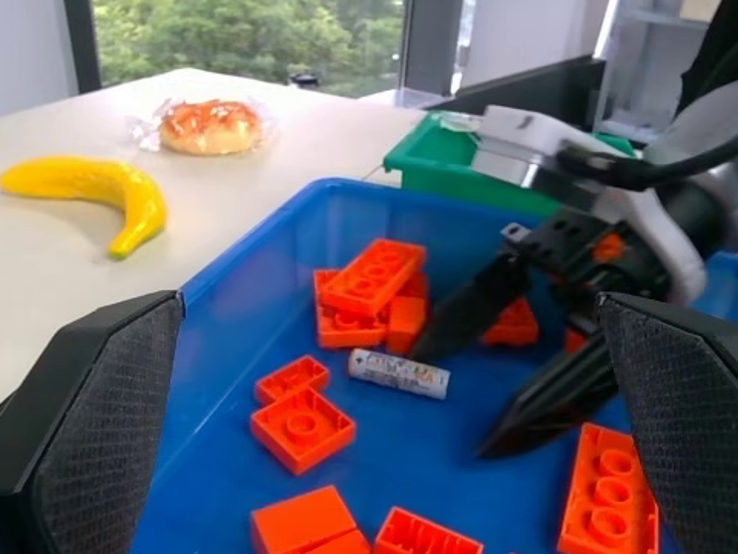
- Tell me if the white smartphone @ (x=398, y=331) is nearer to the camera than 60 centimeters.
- I can't answer that: there isn't a white smartphone in the photo.
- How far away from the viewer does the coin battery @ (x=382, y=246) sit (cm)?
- This photo doesn't show any coin battery.
- how far the surface at (x=192, y=281) from the surface at (x=100, y=80)
Report lengths in cm.
- 76.6 centimeters
- I'm checking: the surface at (x=329, y=109) further than 33 centimeters from the camera?
- Yes
